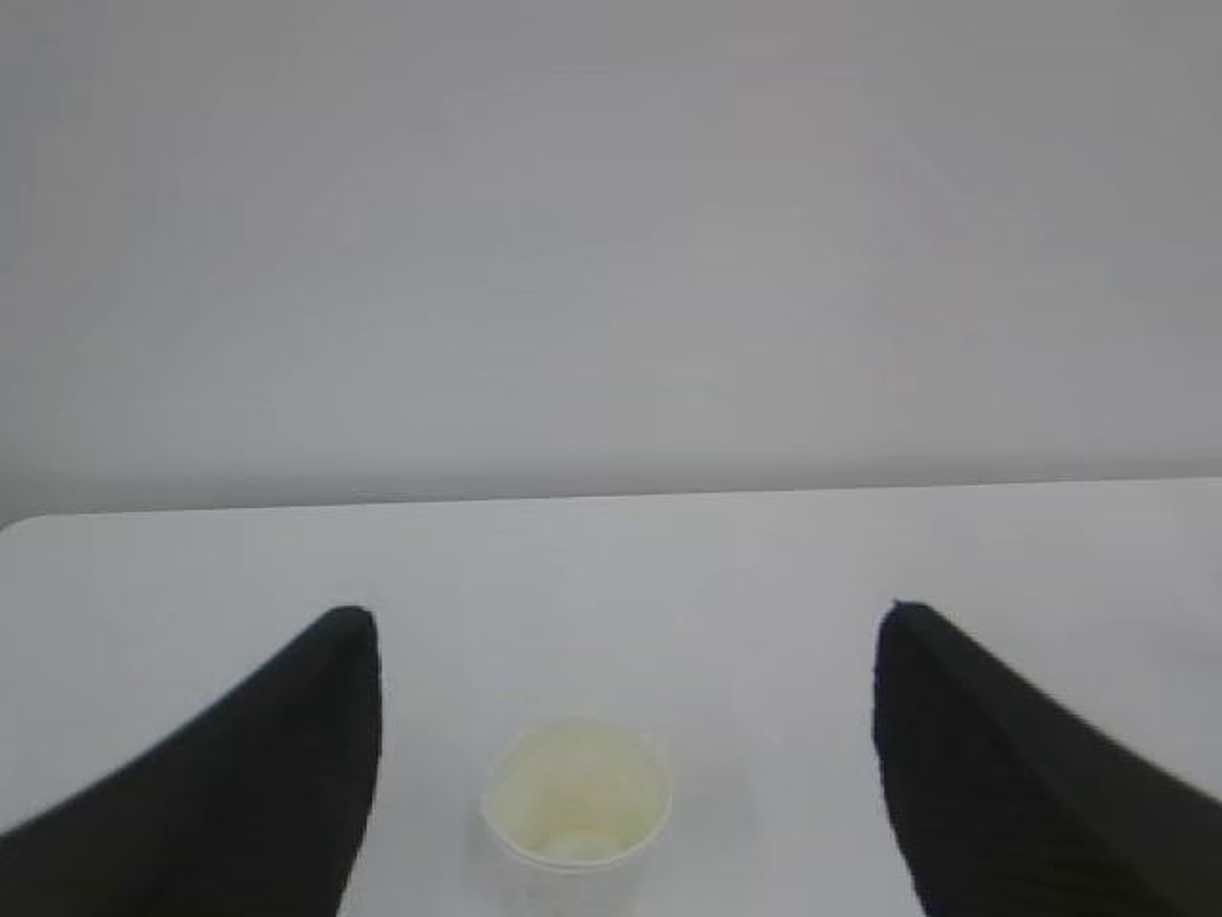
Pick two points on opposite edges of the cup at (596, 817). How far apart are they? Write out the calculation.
Actual size ~ 7.3 cm
Edge pixels: (484, 817), (665, 817)
Size in the image = 665 - 484 = 181 px
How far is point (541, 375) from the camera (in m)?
0.630
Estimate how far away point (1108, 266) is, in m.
0.600
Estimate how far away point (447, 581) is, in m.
0.594
